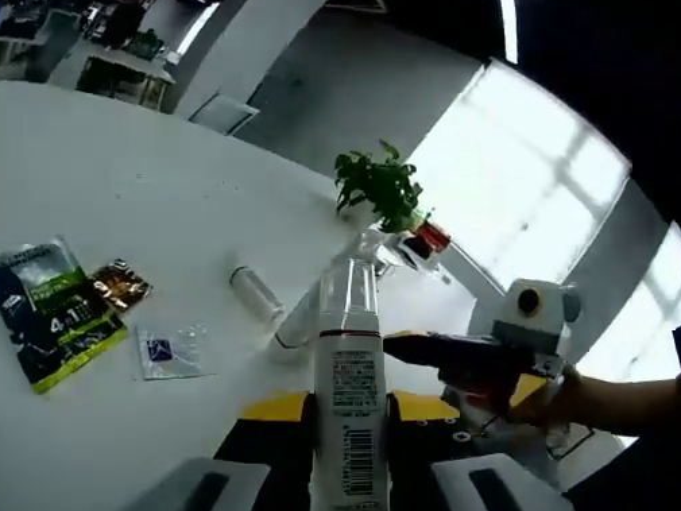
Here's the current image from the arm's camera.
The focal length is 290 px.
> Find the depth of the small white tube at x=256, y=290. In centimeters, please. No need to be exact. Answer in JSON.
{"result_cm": 36}
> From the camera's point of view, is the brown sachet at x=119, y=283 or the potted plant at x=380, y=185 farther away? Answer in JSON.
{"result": "potted plant"}
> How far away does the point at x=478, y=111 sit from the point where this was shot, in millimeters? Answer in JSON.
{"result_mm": 2252}
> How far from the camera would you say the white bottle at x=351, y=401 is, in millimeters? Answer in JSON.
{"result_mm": 97}
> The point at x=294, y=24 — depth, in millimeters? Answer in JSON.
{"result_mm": 2232}
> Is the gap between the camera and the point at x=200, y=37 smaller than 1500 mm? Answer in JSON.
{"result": false}
